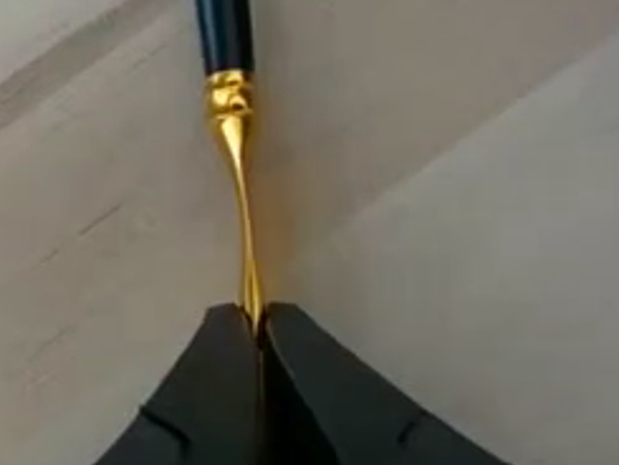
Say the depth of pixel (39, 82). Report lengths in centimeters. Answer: Pixel (39, 82) sits about 12.2 cm away.
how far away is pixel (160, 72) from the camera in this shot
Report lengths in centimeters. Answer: 11.9 cm from the camera.
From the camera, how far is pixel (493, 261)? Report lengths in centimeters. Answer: It's 11.0 cm away.
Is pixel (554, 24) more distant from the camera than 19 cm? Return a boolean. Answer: False
